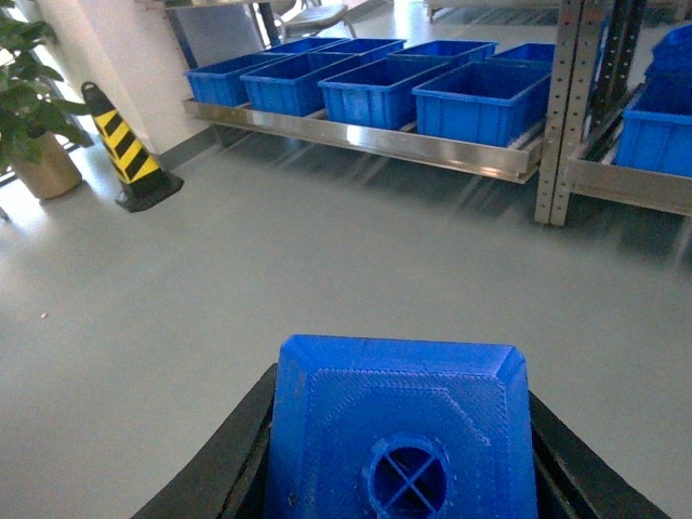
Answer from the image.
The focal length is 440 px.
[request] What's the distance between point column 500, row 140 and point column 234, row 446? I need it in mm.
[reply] 1489
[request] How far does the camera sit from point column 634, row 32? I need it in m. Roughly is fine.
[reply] 1.64
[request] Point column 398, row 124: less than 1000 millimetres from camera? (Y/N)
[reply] N
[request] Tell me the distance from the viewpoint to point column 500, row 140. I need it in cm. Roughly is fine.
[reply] 140
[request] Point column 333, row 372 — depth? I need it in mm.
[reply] 70
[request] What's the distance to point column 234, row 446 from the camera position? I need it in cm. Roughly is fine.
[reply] 6
